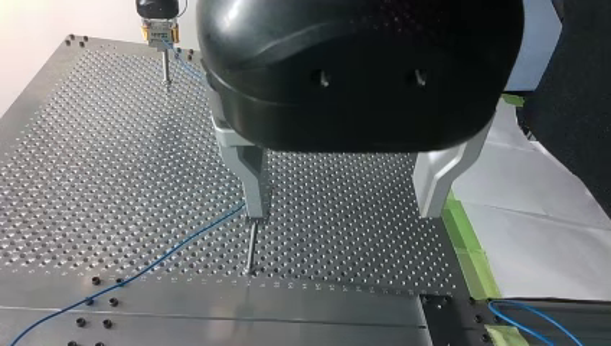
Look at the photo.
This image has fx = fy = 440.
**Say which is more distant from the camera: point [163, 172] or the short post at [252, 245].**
Point [163, 172]

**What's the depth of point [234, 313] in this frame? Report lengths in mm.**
576mm

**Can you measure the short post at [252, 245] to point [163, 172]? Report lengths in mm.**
253mm

